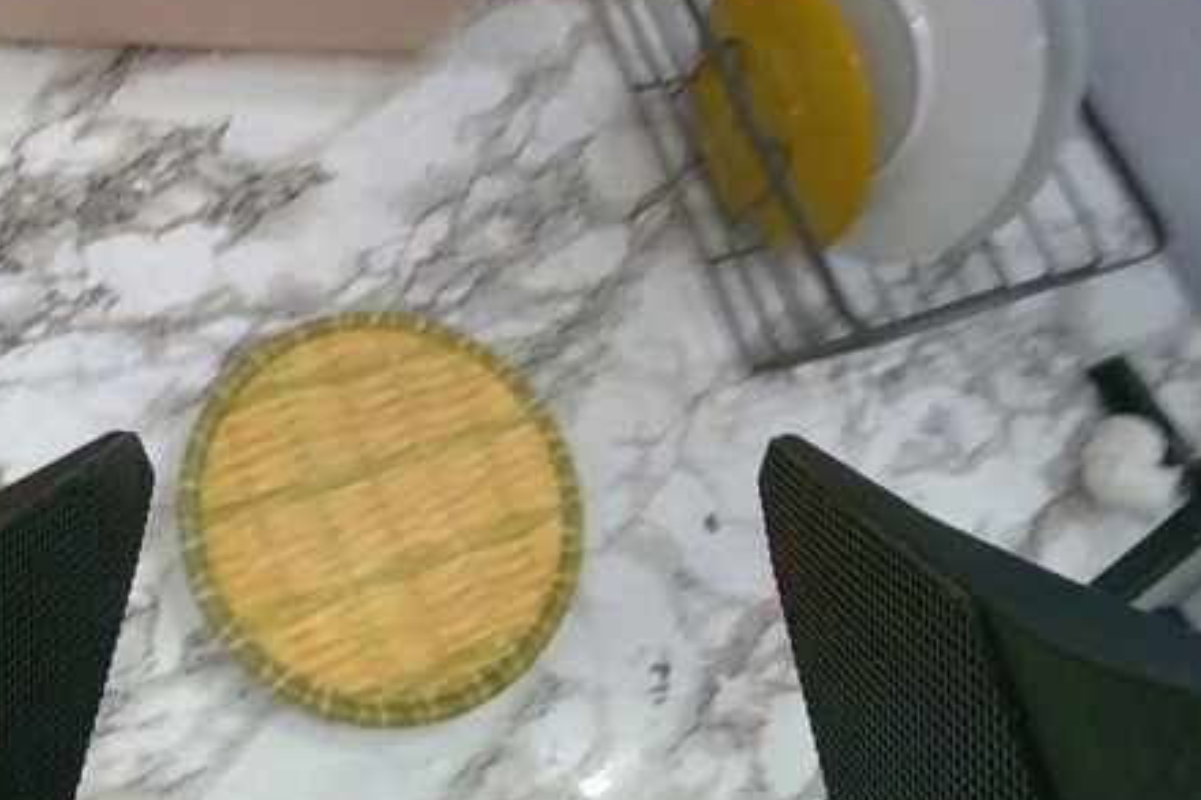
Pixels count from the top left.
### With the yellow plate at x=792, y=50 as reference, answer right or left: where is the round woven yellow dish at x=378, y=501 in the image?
left

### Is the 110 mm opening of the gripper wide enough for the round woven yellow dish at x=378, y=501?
no

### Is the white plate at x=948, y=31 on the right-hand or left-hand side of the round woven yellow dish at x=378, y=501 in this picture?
right

